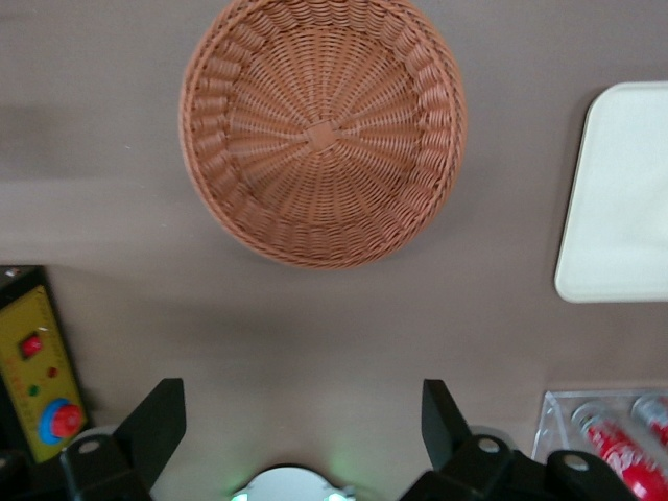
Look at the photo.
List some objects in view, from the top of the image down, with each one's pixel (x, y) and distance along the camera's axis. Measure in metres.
round wicker basket: [319, 134]; 0.460 m
white plastic tray: [615, 244]; 0.512 m
yellow black control box: [42, 409]; 0.519 m
red soda can: [594, 421]; 0.577 m

